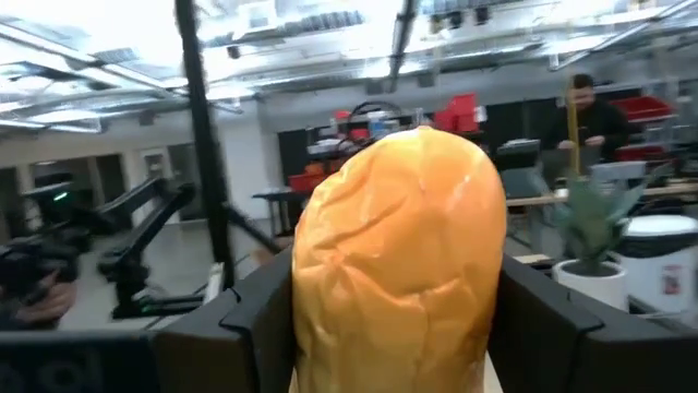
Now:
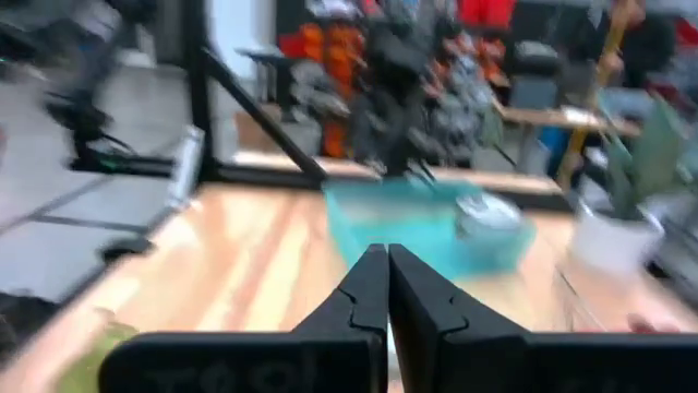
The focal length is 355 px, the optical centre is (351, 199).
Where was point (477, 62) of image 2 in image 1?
hidden
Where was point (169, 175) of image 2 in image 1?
[198, 309]
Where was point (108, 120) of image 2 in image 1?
[150, 272]
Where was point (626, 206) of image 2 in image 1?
[590, 262]
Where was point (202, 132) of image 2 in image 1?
[222, 264]
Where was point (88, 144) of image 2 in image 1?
[131, 294]
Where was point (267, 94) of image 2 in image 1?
[281, 227]
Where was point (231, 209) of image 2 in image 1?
hidden
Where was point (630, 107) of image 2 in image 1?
[619, 177]
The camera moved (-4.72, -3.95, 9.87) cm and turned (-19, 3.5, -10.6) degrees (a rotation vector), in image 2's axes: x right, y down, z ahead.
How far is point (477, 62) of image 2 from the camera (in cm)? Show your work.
Same point in image 1: hidden, so can't triangulate
Depth by eye ≈ 200.4 cm
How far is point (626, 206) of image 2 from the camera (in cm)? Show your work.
Same point in image 1: (590, 262)
Lens distortion: small
Without the rotation = (590, 262) rotated by (19, -3.5, 10.6) degrees = (551, 182)
Shift in x = 551 - 626 = -75 px
Pixels from centre = 551 - 351 = 200 px
Depth = (focal length × move right - pixels from centre × move ahead) / shift = (355 × (-4.72) - 200 × 9.87) / (-75) = (-1675.6 - 1974) / (-75) = -3649.6 / (-75) = 48.7 cm
